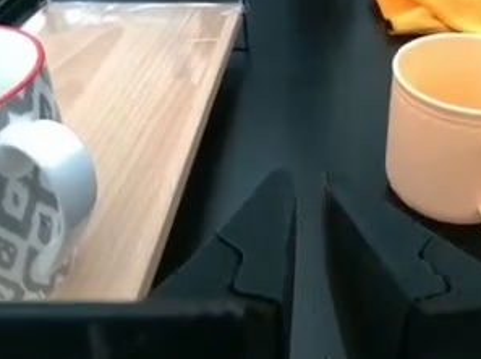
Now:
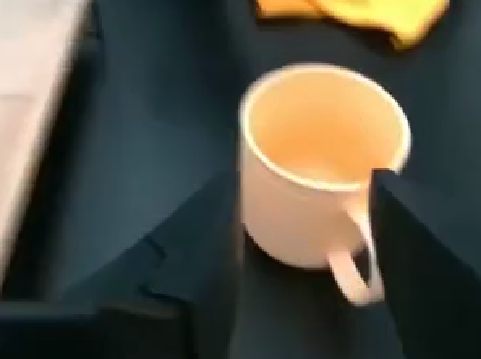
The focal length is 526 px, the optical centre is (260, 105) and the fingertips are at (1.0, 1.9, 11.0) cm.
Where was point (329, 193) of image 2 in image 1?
out of view
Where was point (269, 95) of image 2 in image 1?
[414, 51]
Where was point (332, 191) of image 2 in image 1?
out of view
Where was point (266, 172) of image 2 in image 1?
[415, 106]
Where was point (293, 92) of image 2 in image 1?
[438, 50]
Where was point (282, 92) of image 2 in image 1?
[427, 50]
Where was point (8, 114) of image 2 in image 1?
[180, 90]
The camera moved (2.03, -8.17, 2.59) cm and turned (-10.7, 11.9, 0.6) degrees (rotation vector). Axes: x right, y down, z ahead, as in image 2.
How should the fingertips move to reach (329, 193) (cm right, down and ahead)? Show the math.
In image 1: out of view, so can't triangulate
Depth ~ 24.2 cm
Right of the camera = (x - centre x) * depth / focal length = (329 - 260) * 24.2 / 526 = 3.2 cm
Down from the camera = (y - centre y) * depth / focal length = (193 - 105) * 24.2 / 526 = 4.0 cm
Offset = (right, down, depth) - fingertips = (3.2, 4.0, 24.2) - (1.0, 1.9, 11.0) = (2.2, 2.1, 13.2) cm
Between the fingers? no
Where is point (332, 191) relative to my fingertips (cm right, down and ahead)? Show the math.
In image 1: out of view, so can't triangulate
Depth ~ 24.1 cm
Right of the camera = (x - centre x) * depth / focal length = (332 - 260) * 24.1 / 526 = 3.3 cm
Down from the camera = (y - centre y) * depth / focal length = (191 - 105) * 24.1 / 526 = 3.9 cm
Offset = (right, down, depth) - fingertips = (3.3, 3.9, 24.1) - (1.0, 1.9, 11.0) = (2.3, 2.0, 13.1) cm
Between the fingers? no
